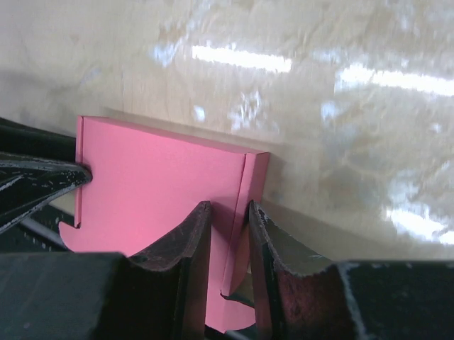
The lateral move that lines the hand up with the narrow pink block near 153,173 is 45 mm to the left.
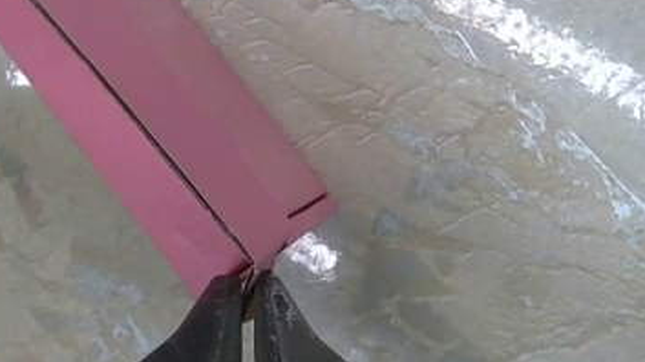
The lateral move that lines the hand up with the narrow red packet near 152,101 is 21 mm to the left.
